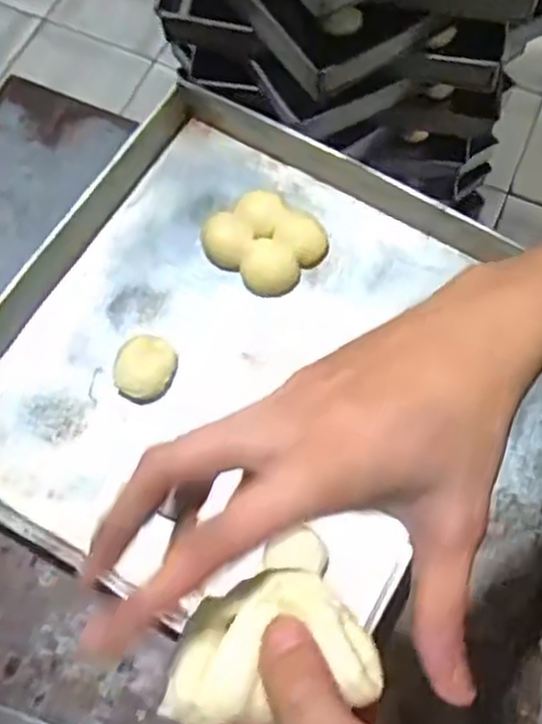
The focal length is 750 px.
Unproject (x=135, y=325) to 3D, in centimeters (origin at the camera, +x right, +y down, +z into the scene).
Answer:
(-13.6, -3.9, 79.5)

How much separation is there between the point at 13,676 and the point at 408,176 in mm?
901

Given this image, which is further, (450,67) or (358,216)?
(450,67)

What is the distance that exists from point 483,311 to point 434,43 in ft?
2.48

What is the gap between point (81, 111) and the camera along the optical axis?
2.972ft

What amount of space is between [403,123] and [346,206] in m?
0.37

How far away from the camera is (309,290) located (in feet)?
2.64

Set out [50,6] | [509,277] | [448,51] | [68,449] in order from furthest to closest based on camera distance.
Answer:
[50,6]
[448,51]
[68,449]
[509,277]

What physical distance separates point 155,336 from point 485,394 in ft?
1.81

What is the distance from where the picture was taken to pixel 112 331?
2.636ft

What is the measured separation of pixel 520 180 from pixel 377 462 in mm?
1692

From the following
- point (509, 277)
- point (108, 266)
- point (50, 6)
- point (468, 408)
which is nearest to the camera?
point (468, 408)

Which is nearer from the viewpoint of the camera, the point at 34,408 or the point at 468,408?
the point at 468,408

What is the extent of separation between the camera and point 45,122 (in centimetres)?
89.6

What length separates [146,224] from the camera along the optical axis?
2.797ft

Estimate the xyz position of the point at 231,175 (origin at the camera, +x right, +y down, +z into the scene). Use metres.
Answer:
(-0.042, -0.216, 0.858)

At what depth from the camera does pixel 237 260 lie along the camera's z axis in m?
0.80

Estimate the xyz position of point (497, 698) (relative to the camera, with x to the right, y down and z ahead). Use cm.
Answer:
(20.0, 29.2, 65.3)

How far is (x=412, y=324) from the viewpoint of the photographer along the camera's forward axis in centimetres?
29.5

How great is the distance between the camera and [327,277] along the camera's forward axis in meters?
0.81

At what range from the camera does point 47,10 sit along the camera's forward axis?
6.422ft

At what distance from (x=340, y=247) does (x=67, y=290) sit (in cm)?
30.2

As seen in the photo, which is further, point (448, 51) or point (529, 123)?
point (529, 123)
